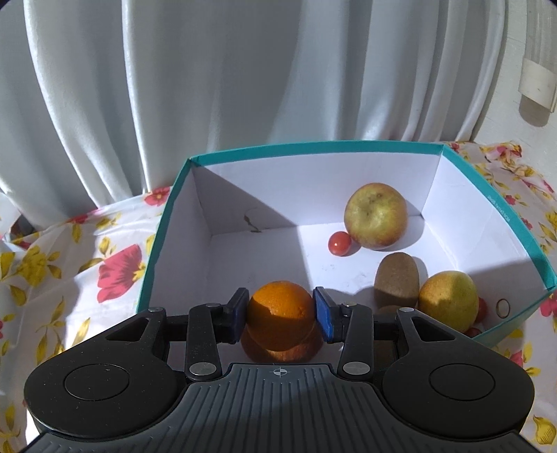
(1) Estimate the distance between the camera and the yellow fruit @ (449,300). I need it in millimetres. Tell me briefly.
Solution: Looks like 173 millimeters.
(2) Estimate how far from the lens point (469,316) is. I need it in millimetres. Tell me briefly.
Solution: About 164 millimeters.
(3) Point (266,269) vs the kiwi @ (397,281): is the first one farther from the camera?
Solution: Yes
(4) What distance is there between the kiwi @ (397,281) and the apple @ (376,216) (millimetres)? Tell me briefly.
Solution: roughly 68 millimeters
(5) What's the distance from my viewpoint to the apple @ (376,216) (millimetres)? Tell me briefly.
Solution: Roughly 245 millimeters.
(6) What distance is the cherry tomato @ (339,244) from the camera at (millimetres)? Answer in a sentence.
Solution: That's 266 millimeters.
(7) i need the depth for the teal box @ (494,206)
I need it in millimetres. Tell me briefly.
Solution: About 182 millimeters from the camera.
(8) How far is the floral tablecloth @ (87,265) from me, looking through this camera (millimetres)? Answer in a sentence.
Solution: It's about 282 millimeters away.
